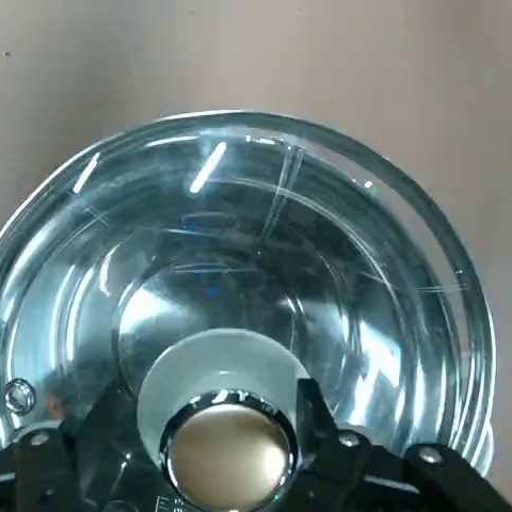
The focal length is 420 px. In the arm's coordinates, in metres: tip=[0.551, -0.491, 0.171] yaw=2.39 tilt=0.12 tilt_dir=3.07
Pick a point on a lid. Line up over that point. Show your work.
Lid: at (265, 224)
Going straight down, the gripper lands at: (208, 396)
Error right in the picture ≈ 0.030 m
Error up in the picture ≈ 0.066 m
Picture right, in the arm's axes = (cos(yaw), sin(yaw)) = (cos(2.39), sin(2.39)) = (-0.731, 0.683)
Picture up, in the arm's axes = (-sin(yaw), cos(yaw)) = (-0.683, -0.731)
Move = error right * picture right + error up * picture up = 0.030 * (-0.731, 0.683) + 0.066 * (-0.683, -0.731) = (-0.067, -0.028) m
Target = tip + move = (0.551, -0.491) + (-0.067, -0.028) = (0.484, -0.519) m
Length of the move = sqrt((-0.067)^2 + (-0.028)^2) = 0.073 m
Lined up before moving (within 0.02 m)? 0.073 >= 0.02, so no
